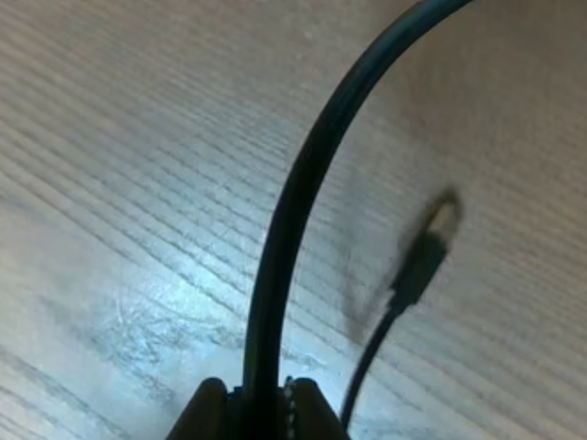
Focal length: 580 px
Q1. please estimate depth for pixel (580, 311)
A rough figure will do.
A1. About 23 cm.

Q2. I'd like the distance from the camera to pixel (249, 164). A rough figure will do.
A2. About 23 cm.

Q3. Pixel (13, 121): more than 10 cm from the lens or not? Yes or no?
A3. Yes.

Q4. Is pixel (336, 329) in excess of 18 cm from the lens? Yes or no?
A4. Yes.

